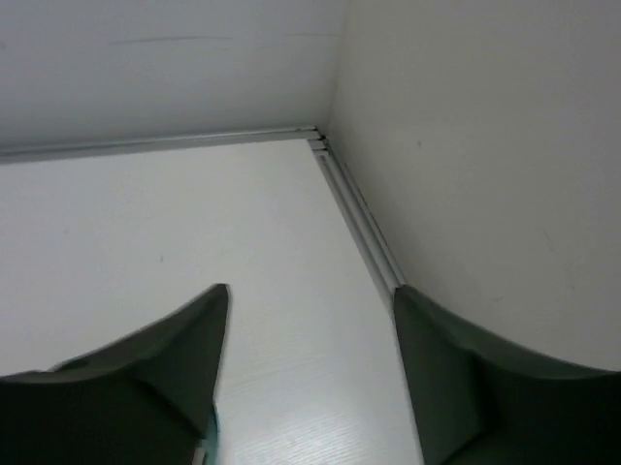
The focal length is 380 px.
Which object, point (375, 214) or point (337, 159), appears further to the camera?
point (337, 159)

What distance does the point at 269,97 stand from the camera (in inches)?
27.32

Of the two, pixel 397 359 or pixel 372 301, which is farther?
pixel 372 301

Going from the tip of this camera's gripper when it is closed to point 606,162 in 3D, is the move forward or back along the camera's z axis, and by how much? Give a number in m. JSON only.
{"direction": "forward", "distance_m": 0.145}

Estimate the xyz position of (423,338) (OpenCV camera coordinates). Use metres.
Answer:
(0.030, 0.029, 0.109)

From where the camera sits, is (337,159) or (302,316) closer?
(302,316)

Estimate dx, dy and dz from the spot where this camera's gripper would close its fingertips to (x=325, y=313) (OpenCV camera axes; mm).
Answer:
(13, 77, 347)

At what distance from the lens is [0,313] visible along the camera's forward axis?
426mm

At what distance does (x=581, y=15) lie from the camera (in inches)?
11.62

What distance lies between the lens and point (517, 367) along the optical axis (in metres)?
0.069

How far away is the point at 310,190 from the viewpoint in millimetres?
630

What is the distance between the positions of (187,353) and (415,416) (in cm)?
7.2

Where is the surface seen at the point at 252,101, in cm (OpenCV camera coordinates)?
(-11.7, -24.7, 68.9)

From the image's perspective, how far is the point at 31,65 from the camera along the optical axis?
53.3 centimetres

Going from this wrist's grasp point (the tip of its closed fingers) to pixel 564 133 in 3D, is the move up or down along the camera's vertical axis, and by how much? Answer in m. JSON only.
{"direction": "up", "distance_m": 0.111}

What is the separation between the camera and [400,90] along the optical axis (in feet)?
1.730

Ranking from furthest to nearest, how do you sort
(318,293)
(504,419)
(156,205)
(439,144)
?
(156,205)
(318,293)
(439,144)
(504,419)

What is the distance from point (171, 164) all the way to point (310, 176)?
22.6 centimetres

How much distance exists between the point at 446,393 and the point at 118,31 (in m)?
0.638

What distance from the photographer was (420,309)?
0.374 feet

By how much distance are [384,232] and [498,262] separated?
9.24 inches

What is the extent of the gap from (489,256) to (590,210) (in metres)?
0.124

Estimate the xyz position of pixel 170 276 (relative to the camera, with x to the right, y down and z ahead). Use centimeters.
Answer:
(-19.0, 5.1, 49.0)

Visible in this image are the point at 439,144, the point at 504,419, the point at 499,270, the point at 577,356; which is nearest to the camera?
the point at 504,419

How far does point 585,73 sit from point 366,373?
367 millimetres

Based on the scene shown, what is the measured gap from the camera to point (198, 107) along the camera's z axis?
66.2cm

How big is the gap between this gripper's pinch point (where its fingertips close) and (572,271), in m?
0.294
